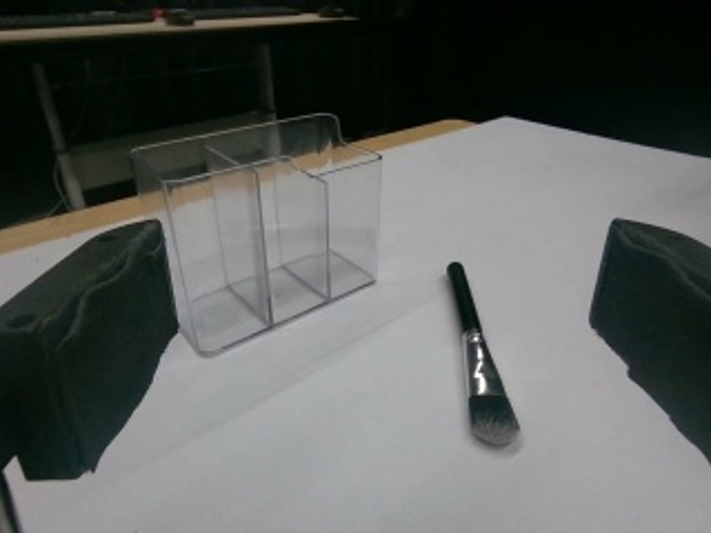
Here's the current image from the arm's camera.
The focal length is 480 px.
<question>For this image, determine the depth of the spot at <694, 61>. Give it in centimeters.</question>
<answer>about 72.3 cm</answer>
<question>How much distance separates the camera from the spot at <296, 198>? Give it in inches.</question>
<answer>about 9.9 in</answer>
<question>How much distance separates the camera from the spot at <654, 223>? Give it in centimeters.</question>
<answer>about 40.9 cm</answer>
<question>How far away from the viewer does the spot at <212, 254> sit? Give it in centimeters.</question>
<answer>about 23.3 cm</answer>
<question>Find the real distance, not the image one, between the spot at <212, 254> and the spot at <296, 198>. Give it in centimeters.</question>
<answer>about 5.2 cm</answer>
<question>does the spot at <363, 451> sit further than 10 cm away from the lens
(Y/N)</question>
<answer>Y</answer>
